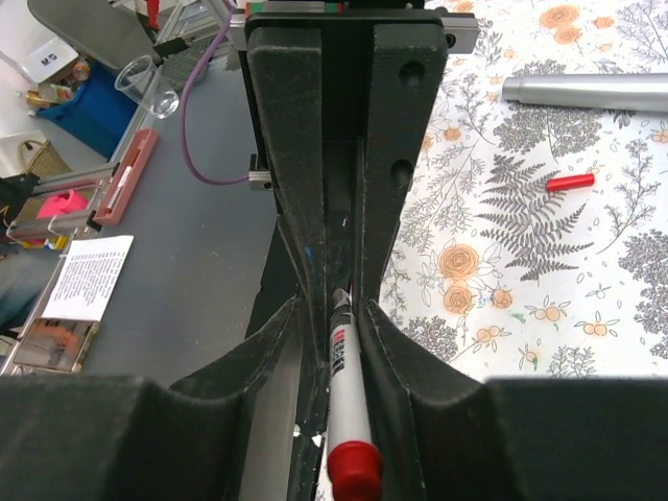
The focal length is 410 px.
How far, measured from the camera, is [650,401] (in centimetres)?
3.3

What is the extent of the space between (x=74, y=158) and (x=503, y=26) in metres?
2.276

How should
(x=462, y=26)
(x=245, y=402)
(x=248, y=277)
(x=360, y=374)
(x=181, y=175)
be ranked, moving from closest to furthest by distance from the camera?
(x=245, y=402) < (x=360, y=374) < (x=462, y=26) < (x=248, y=277) < (x=181, y=175)

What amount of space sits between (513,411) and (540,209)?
1.383 ft

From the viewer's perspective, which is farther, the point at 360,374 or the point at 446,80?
the point at 446,80

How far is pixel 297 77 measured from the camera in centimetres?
12.0

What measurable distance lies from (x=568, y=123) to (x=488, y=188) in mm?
110

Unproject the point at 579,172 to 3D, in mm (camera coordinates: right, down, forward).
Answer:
(245, -82, 405)

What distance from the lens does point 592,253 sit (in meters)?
0.365

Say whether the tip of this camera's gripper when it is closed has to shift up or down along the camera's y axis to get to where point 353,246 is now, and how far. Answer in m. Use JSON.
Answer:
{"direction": "up", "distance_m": 0.022}

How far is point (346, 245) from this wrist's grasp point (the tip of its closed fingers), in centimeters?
2.5

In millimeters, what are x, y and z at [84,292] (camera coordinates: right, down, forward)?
(-398, 60, 647)

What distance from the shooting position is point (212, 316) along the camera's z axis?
51.6 centimetres

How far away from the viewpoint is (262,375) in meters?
0.082

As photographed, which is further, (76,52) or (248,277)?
(76,52)

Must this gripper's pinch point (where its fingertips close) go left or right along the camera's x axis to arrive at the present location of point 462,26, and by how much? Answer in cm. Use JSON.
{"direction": "right", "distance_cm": 4.3}

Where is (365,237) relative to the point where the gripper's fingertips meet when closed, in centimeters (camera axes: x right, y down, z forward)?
(1.3, -2.5, -0.1)

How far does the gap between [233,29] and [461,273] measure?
13.13 inches

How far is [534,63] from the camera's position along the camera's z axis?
0.497 m

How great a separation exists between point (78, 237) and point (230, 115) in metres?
0.348

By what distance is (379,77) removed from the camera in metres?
0.121

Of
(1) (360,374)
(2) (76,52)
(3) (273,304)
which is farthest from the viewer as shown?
(2) (76,52)

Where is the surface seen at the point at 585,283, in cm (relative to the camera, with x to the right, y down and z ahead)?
(21.9, 2.5, 35.6)

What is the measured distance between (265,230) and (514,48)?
1.307ft

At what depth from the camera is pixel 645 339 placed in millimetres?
319

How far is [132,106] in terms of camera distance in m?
2.209

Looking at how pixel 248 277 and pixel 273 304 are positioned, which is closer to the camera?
pixel 273 304
